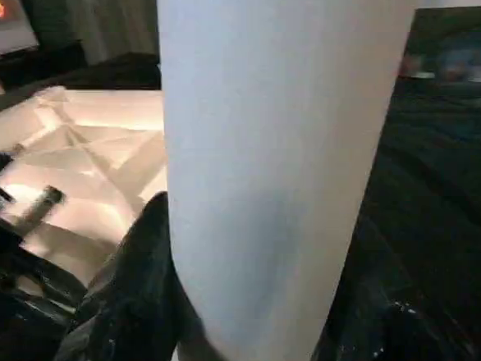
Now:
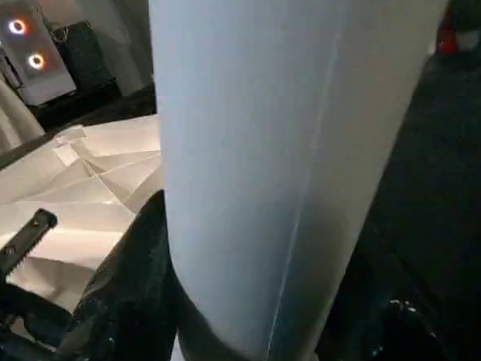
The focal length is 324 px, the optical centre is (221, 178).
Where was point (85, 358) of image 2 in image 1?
on the gripper
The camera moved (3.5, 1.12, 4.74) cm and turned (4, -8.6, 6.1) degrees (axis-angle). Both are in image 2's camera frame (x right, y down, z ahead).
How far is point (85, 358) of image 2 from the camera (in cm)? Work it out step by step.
Same point in image 1: it moves with the camera, so can't triangulate
Depth by eye ≈ 5.0 cm
